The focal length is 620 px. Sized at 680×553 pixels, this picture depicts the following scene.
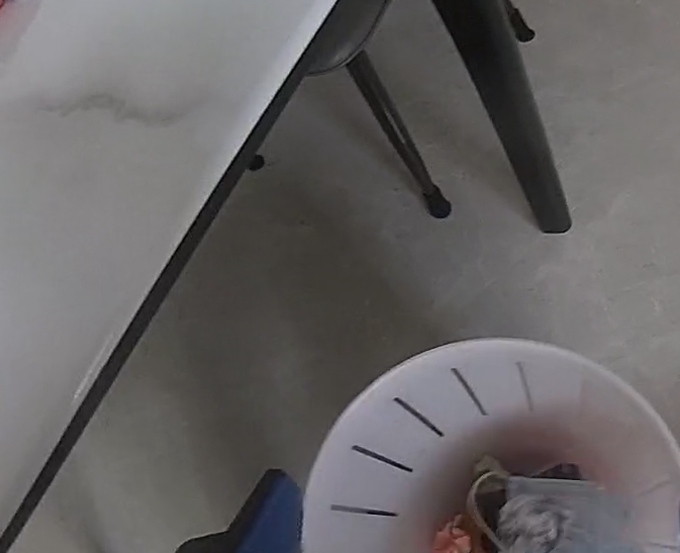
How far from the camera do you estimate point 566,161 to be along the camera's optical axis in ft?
3.28

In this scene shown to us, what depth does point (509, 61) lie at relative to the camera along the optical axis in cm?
61.4

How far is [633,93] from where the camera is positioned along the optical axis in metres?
1.00

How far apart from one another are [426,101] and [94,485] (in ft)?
3.27

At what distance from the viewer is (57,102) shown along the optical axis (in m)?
0.31

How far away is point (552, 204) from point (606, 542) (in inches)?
22.26

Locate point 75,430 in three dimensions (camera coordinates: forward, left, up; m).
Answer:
(0.232, 0.110, -0.058)

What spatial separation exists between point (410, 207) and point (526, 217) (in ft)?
0.67

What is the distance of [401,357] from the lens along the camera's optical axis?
98.2 cm

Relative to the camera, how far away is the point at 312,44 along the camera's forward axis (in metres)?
0.26

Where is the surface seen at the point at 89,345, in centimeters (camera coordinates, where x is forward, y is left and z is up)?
(23.1, 10.0, -2.5)

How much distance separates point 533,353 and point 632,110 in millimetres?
787

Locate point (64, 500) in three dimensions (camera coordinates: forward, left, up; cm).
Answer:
(117.0, 60.7, -44.6)

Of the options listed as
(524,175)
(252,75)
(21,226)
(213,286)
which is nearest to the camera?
(252,75)

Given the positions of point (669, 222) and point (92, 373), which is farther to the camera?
point (669, 222)

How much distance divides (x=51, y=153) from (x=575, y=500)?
1.453 ft

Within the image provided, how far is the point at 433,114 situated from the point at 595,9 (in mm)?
405

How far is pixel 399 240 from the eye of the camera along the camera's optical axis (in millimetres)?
1063

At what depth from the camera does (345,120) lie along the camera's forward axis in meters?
1.21

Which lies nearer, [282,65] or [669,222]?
[282,65]

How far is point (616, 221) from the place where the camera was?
926 millimetres

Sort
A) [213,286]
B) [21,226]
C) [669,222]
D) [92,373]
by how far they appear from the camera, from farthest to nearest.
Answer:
1. [213,286]
2. [669,222]
3. [21,226]
4. [92,373]

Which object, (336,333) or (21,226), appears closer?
(21,226)
